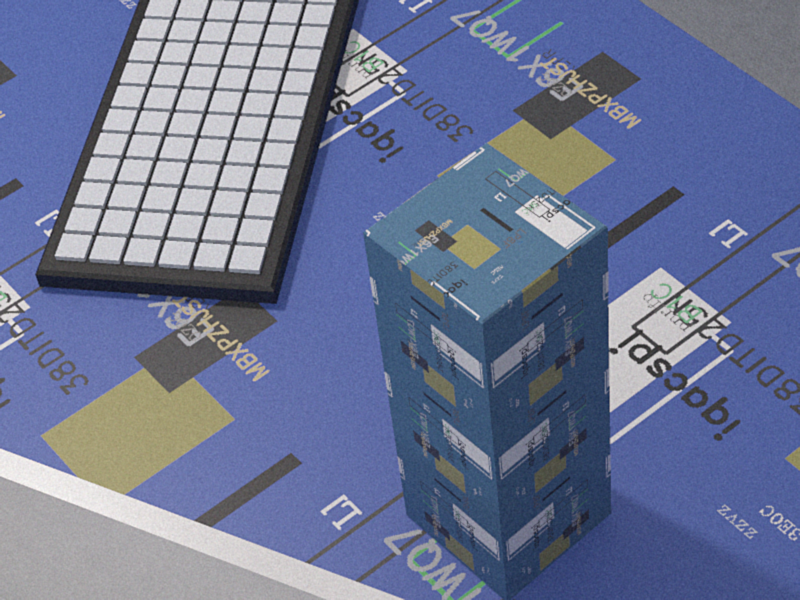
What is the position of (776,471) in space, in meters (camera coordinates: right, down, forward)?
(0.178, 0.081, 0.923)

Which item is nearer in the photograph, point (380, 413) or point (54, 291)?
point (380, 413)

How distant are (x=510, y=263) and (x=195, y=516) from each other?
0.257 metres

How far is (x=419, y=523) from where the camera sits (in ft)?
3.010

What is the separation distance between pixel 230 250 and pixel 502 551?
0.840 feet

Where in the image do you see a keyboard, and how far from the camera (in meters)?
(201, 150), 1.073 meters

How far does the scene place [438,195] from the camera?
0.782m

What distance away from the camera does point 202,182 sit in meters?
1.057

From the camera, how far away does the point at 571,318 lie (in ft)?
2.573

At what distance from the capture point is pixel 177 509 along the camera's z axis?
93.9 centimetres

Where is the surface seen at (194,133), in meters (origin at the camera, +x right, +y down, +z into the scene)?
(-0.114, -0.092, 1.082)

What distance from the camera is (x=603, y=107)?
1.091m

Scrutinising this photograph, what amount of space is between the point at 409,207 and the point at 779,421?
0.852 feet

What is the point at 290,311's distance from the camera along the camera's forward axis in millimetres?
1014

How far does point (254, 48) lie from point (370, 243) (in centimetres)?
37.7

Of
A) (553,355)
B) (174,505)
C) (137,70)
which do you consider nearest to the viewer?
(553,355)

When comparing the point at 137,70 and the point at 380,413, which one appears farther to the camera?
the point at 137,70

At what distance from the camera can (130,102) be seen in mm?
1103
